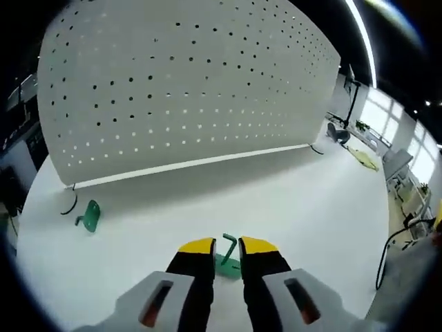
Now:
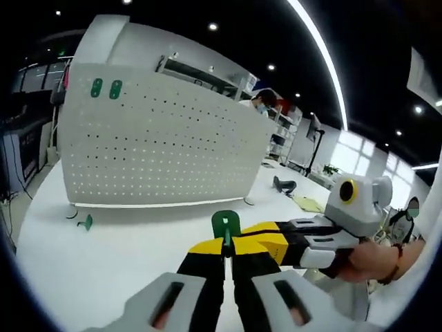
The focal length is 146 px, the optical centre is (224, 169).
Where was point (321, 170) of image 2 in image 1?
[354, 125]
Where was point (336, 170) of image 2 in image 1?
[368, 127]
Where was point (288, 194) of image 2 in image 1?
[342, 144]
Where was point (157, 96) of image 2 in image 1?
out of view
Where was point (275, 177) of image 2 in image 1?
[331, 124]
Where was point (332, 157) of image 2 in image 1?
[362, 113]
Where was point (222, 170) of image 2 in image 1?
[297, 103]
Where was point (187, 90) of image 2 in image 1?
out of view
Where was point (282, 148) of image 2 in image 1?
hidden
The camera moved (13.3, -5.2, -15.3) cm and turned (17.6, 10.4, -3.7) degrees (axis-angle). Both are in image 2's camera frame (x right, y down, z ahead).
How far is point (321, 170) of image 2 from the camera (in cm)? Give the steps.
In image 1: (354, 125)
Lens distortion: too large to triangulate
Depth: about 316.1 cm
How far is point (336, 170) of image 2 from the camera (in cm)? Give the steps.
In image 1: (368, 127)
Lens distortion: too large to triangulate
Depth: about 315.1 cm
